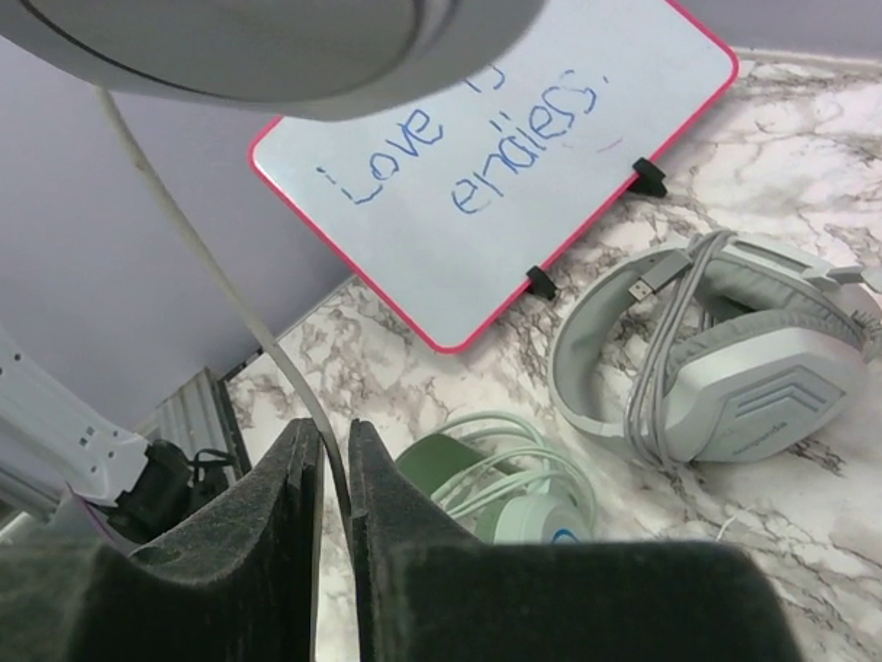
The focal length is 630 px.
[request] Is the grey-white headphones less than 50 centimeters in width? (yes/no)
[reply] Yes.
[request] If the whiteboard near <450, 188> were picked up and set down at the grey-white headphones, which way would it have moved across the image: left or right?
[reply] Right.
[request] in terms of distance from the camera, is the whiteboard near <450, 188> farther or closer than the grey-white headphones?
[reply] Farther.
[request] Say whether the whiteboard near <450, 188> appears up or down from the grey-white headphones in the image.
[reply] Up.
